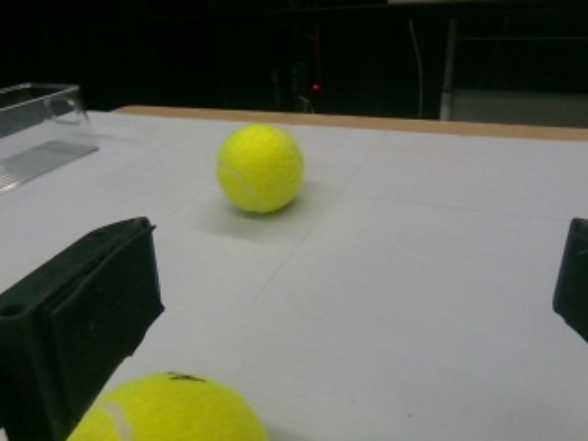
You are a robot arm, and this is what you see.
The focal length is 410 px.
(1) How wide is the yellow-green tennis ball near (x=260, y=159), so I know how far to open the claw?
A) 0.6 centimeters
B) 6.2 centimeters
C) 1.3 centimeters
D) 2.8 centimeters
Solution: B
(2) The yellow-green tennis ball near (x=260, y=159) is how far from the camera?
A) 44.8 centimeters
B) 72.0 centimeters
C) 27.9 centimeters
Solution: C
